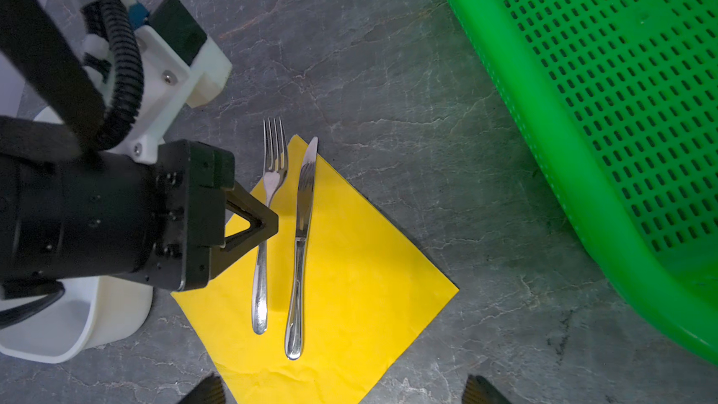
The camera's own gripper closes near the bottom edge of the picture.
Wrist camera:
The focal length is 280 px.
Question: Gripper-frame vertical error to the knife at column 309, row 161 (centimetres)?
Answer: For the arm to point straight at the knife at column 309, row 161, its up/down shift in the end effector's frame is 2.3 centimetres up.

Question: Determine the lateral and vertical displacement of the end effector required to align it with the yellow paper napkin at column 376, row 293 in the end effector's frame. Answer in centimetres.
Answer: Move 3.0 centimetres to the right and 5.8 centimetres down.

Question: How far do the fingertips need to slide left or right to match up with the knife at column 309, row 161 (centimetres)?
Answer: Close to 2.8 centimetres to the left.

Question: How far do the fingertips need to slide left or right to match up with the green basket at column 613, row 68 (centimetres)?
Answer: Close to 19.3 centimetres to the right.

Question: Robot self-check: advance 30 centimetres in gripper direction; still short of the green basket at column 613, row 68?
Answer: Nope

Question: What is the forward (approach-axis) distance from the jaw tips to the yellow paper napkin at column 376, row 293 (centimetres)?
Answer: Approx. 12.2 centimetres.

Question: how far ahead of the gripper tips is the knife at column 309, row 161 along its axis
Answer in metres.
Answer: 0.205 metres more.

